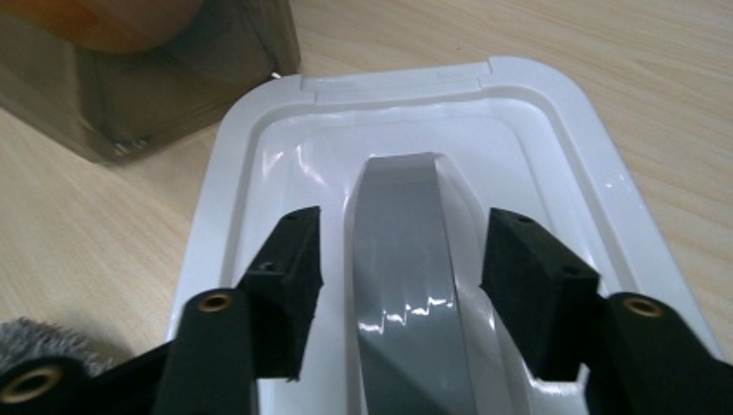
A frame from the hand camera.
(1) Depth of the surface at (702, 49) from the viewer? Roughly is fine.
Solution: It's roughly 19 cm from the lens.
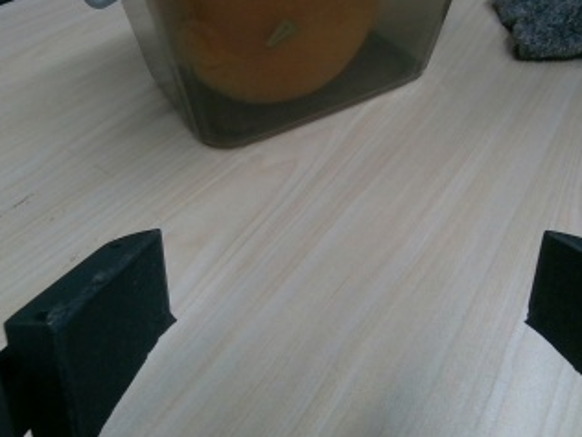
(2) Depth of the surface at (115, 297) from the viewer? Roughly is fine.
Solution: It's roughly 7 cm from the lens.
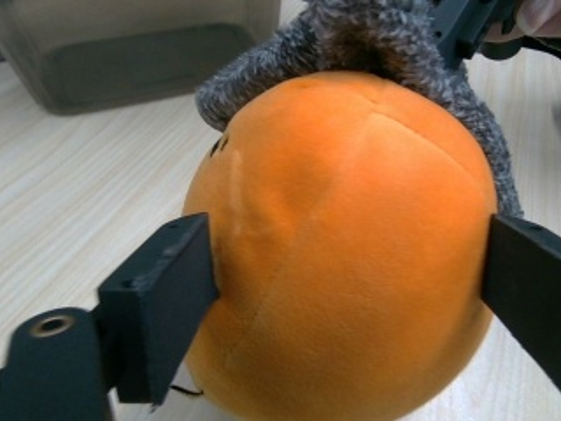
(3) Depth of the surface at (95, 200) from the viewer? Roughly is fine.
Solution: It's roughly 25 cm from the lens.
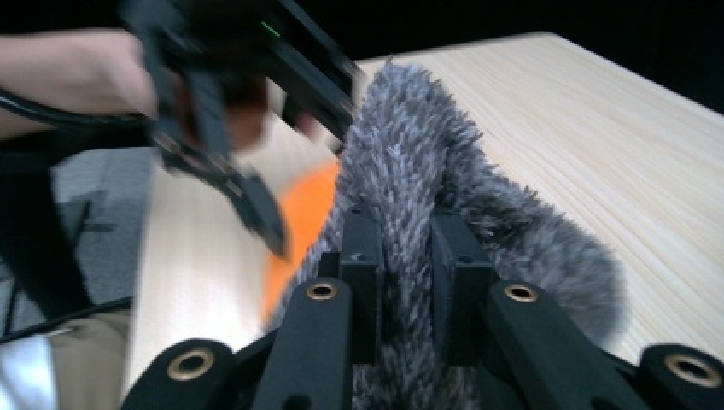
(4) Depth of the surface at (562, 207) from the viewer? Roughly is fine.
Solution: It's roughly 31 cm from the lens.
